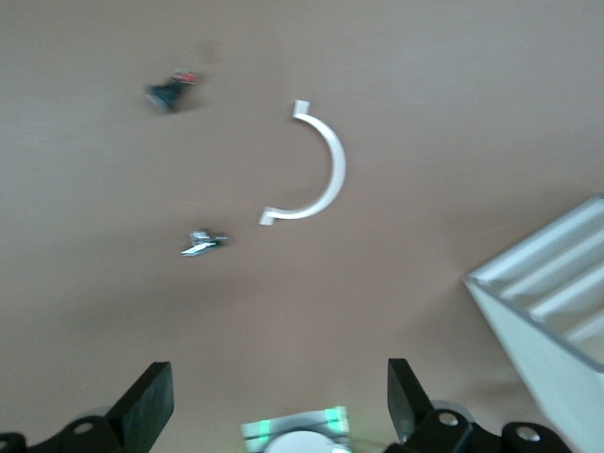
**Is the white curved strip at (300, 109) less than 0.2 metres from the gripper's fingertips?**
Nope

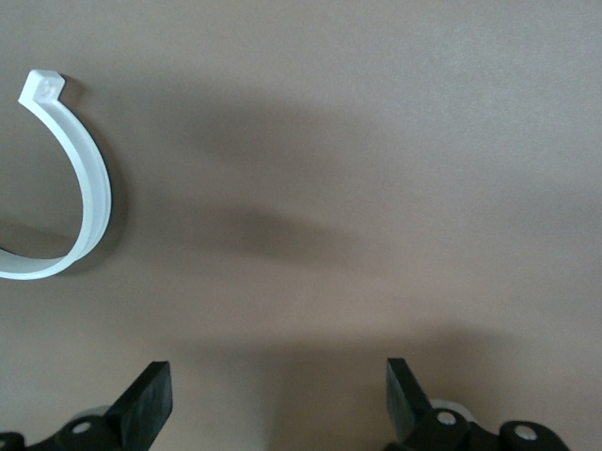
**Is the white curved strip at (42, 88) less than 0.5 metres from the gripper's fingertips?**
Yep

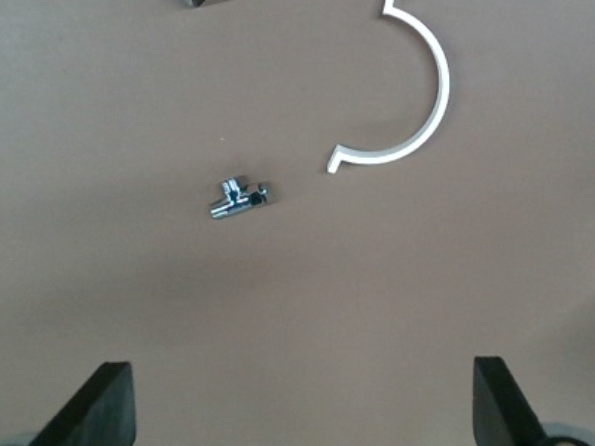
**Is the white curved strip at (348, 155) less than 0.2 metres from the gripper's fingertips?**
Nope

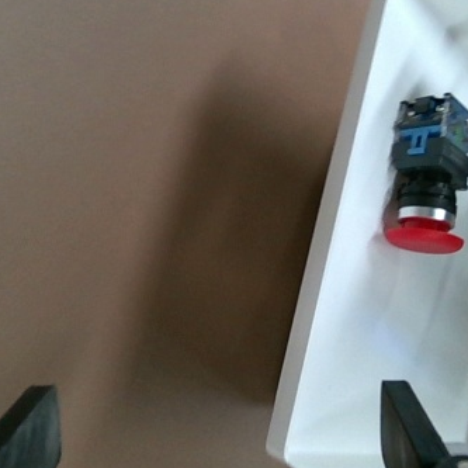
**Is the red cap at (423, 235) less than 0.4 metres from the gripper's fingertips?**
Yep

